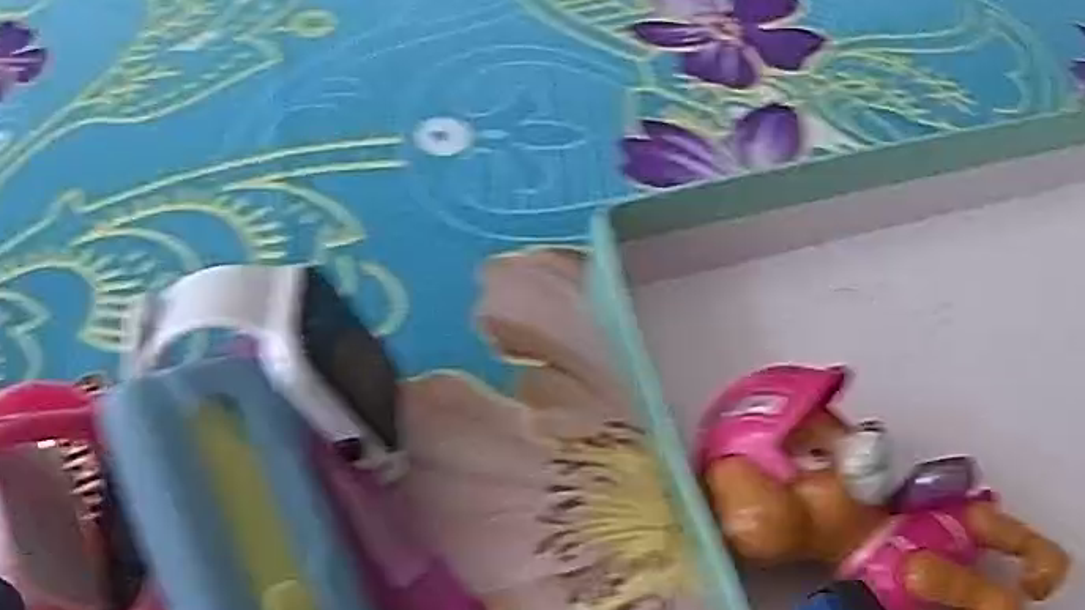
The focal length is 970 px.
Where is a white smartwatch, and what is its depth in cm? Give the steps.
Pixel: (309, 341)
Edge pixels: (154, 296), (397, 393)
Size in pixels = √((397 − 154)² + (393 − 296)²) = 262 px
Actual size ≈ 5.4 cm
Depth = focal length × actual size ÷ size in pixels = 970 × 5.4 ÷ 262 = 20.0 cm
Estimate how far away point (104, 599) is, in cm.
17.9
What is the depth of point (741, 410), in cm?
18.0
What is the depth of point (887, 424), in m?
0.211
